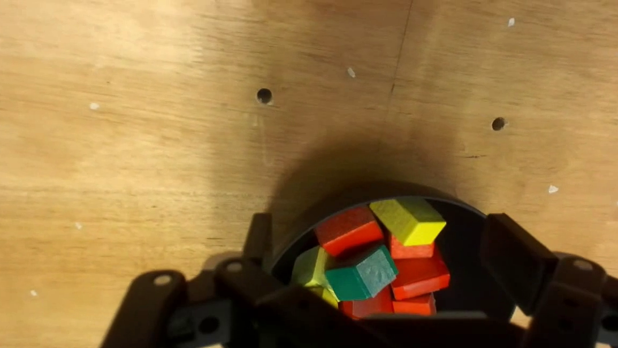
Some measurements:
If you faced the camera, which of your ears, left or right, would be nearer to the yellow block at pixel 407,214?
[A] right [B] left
[B]
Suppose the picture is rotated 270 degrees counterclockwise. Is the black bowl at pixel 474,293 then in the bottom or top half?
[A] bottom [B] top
[A]
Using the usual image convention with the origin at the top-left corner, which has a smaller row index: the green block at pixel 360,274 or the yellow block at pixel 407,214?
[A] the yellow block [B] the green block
[A]
